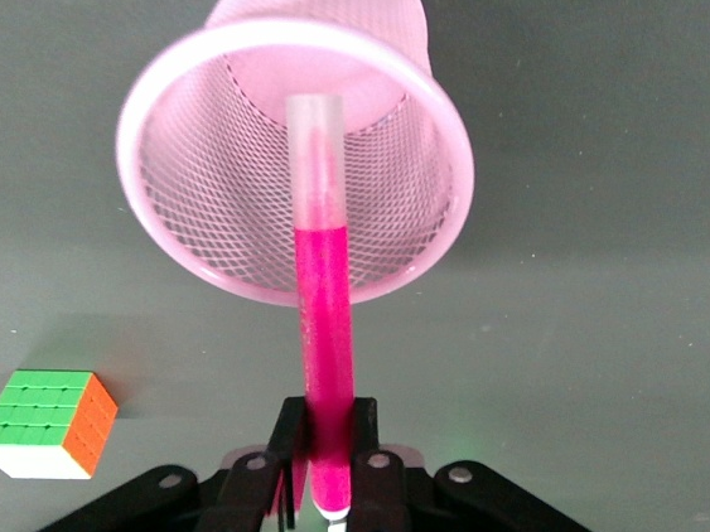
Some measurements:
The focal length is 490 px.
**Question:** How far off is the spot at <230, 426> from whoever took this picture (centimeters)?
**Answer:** 43.7 cm

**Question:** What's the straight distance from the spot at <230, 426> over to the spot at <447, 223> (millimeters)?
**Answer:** 368 mm

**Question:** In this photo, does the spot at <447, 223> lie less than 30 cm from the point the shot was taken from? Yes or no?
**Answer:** Yes

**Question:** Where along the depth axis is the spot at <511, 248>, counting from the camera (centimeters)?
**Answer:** 27.1 cm

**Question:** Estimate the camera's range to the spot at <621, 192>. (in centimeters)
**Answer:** 24.1 cm

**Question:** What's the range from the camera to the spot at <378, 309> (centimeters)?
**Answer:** 31.2 cm

